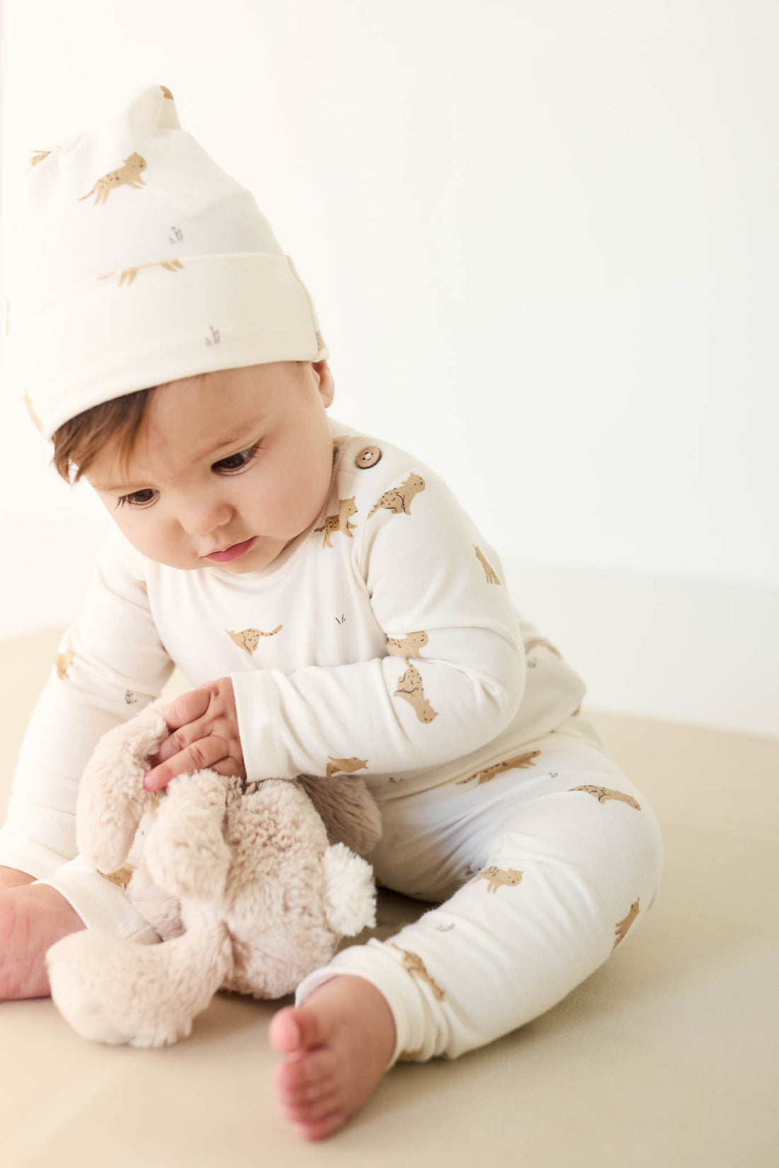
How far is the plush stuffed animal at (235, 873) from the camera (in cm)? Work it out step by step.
Edge pixels: (156, 700), (156, 1048)
Real span ≈ 20.2 cm
Apparent span = 1048 − 700 = 348 px
Focal length ≈ 1170 px
Depth = focal length × real span ÷ apparent span = 1170 × 20.2 ÷ 348 = 67.9 cm
